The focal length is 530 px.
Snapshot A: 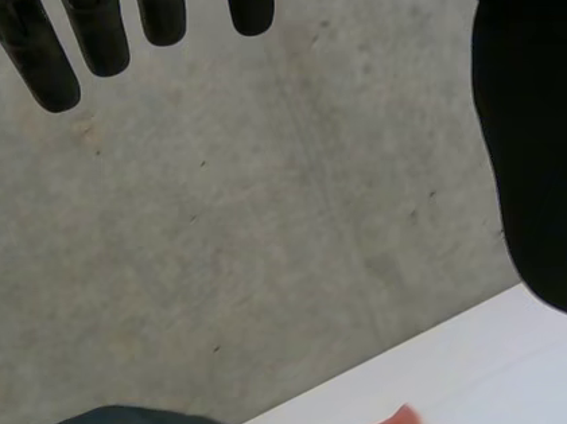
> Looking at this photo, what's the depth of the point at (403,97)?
71 cm.
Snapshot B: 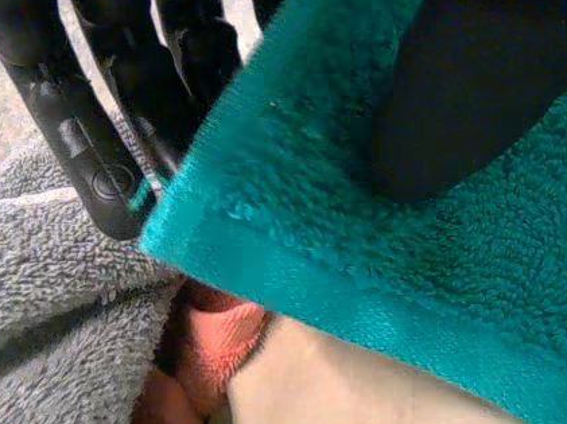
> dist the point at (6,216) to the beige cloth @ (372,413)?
14 cm.
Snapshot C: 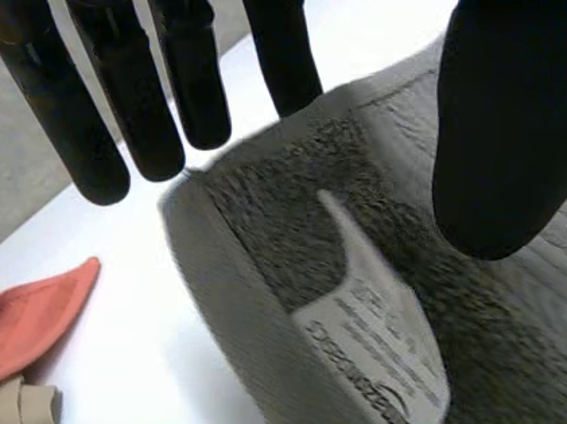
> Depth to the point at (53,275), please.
43 cm.
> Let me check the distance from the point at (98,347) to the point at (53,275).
15 cm.
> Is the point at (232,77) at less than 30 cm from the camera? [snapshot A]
No.
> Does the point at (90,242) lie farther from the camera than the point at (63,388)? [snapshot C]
Yes.
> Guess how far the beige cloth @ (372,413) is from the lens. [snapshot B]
15 cm.
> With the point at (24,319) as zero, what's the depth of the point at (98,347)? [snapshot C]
-7 cm.
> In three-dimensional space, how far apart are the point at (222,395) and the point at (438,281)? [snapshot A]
32 cm.
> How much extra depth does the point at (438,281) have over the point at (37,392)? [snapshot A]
13 cm.
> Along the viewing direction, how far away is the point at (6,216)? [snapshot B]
18 cm.
